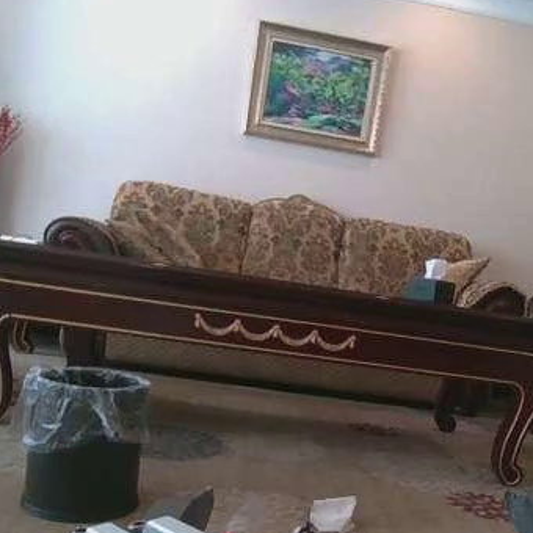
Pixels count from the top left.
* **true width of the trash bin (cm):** 21.5
